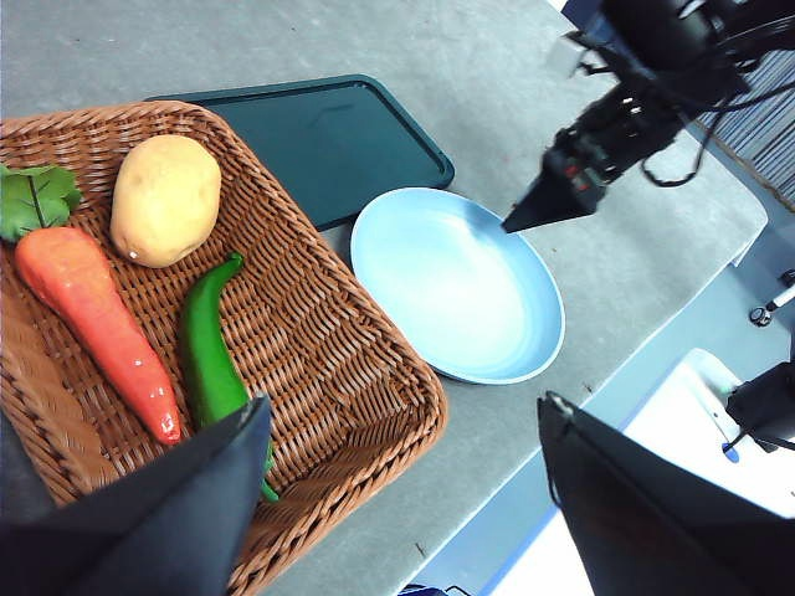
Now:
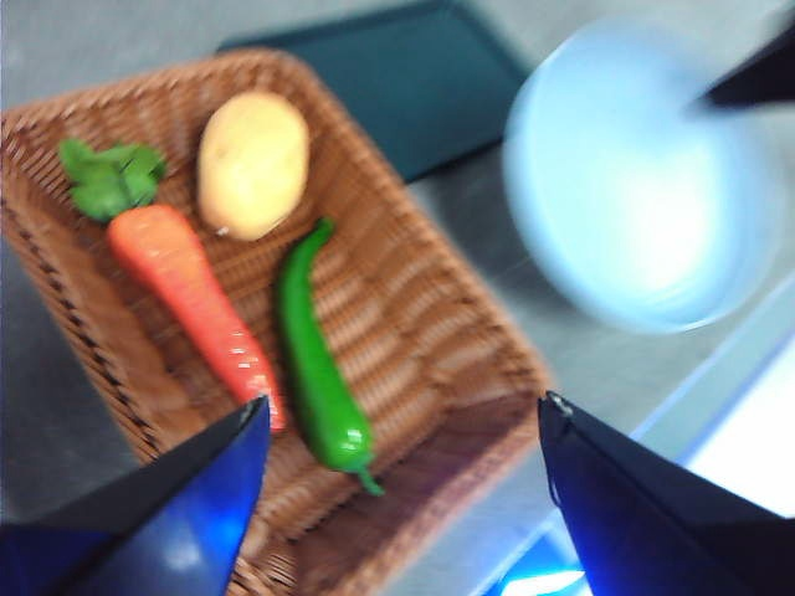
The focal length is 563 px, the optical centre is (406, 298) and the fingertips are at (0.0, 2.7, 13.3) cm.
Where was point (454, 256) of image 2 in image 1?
[354, 284]
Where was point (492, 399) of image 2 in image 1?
[391, 414]
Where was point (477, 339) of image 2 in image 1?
[377, 358]
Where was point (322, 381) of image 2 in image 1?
[224, 399]
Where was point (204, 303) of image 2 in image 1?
[109, 317]
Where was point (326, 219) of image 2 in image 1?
[235, 254]
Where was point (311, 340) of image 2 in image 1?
[216, 360]
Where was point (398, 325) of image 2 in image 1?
[304, 351]
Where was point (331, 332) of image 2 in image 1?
[237, 357]
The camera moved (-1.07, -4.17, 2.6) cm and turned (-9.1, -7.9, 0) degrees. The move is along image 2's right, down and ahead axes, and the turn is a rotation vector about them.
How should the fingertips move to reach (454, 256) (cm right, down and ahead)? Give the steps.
In image 1: (354, 284)
Lens distortion: small
With the camera's turn undone = (354, 284) rotated by (9.1, 7.9, 0) degrees = (432, 193)
Parallax in y = 193 − 256 = -63 px
Pixels from centre = 193 − 298 = -105 px
Depth = (focal length × move down − pixels from centre × move ahead) ÷ parallax = (563 × (-4.17) − (-105) × 2.6) ÷ (-63) = (-2347.71 − (-273)) ÷ (-63) = -2074.71 ÷ (-63) = 32.9 cm
Right of the camera = (x − centre x) × depth ÷ focal length = (454 − 406) × 32.9 ÷ 563 = 2.8 cm
Down from the camera = (y − centre y) × depth ÷ focal length = (256 − 298) × 32.9 ÷ 563 = -2.5 cm
From the fingertips = (right, down, depth) − fingertips = (2.8, -2.5, 32.9) − (0.0, 2.7, 13.3) = (2.8, -5.2, 19.6) cm
Between the fingers? no
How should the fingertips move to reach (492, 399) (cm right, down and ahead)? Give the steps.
In image 1: (391, 414)
Lens distortion: small
With the camera's turn undone = (391, 414) rotated by (9.1, 7.9, 0) degrees = (469, 323)
Parallax in y = 323 − 399 = -76 px
Pixels from centre = 323 − 298 = 25 px
Depth = (focal length × move down − pixels from centre × move ahead) ÷ parallax = (563 × (-4.17) − 25 × 2.6) ÷ (-76) = (-2347.71 − 65) ÷ (-76) = -2412.71 ÷ (-76) = 31.7 cm
Right of the camera = (x − centre x) × depth ÷ focal length = (492 − 406) × 31.7 ÷ 563 = 4.8 cm
Down from the camera = (y − centre y) × depth ÷ focal length = (399 − 298) × 31.7 ÷ 563 = 5.7 cm
From the fingertips = (right, down, depth) − fingertips = (4.8, 5.7, 31.7) − (0.0, 2.7, 13.3) = (4.8, 3.0, 18.4) cm
Between the fingers? no
